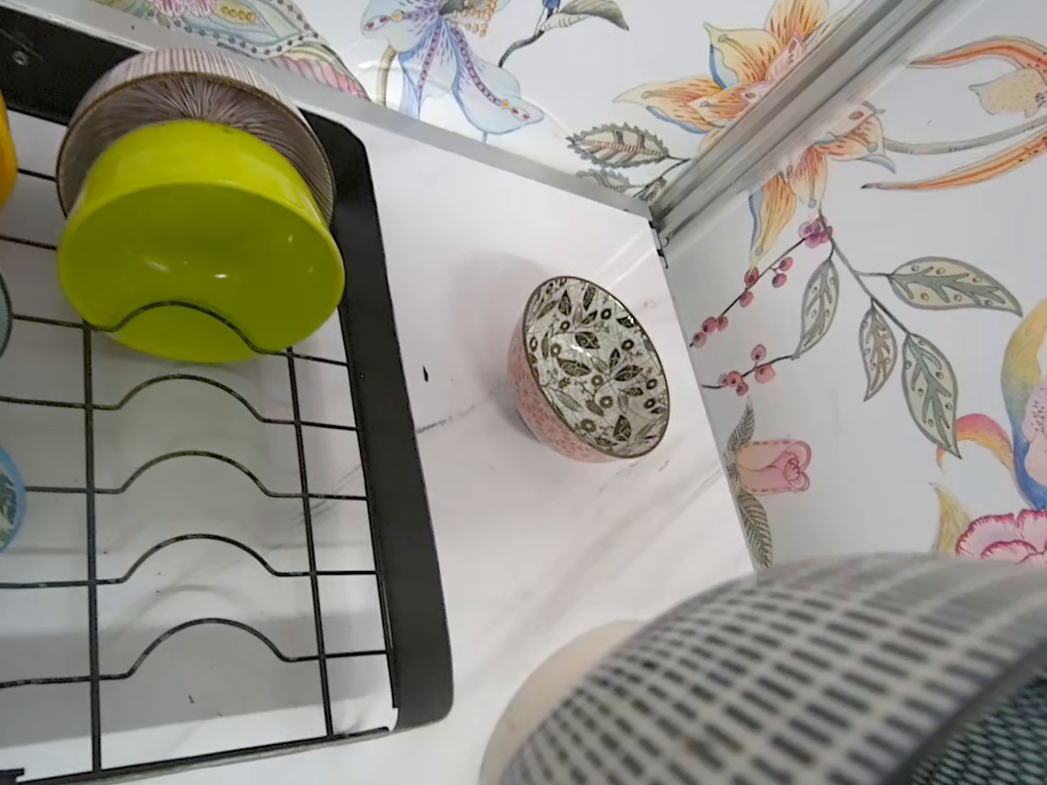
| the yellow bowl at (141, 244) breadth | 11 cm |
| spatial distance the yellow bowl at (141, 244) to the rack at (216, 568) | 13 cm |
